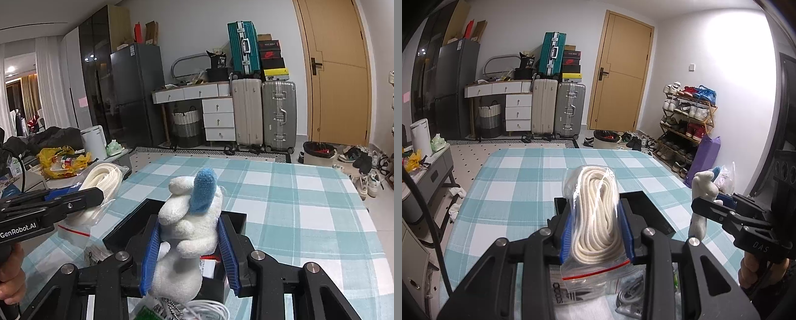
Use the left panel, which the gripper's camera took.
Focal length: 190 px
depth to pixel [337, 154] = 5.3 feet.
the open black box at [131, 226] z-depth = 0.9 feet.
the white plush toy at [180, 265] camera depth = 0.3 feet.
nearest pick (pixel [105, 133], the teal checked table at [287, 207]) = The teal checked table at [287, 207].
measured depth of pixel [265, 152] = 6.1 feet.
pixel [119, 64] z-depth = 7.0 feet.
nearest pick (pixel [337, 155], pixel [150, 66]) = Pixel [337, 155].
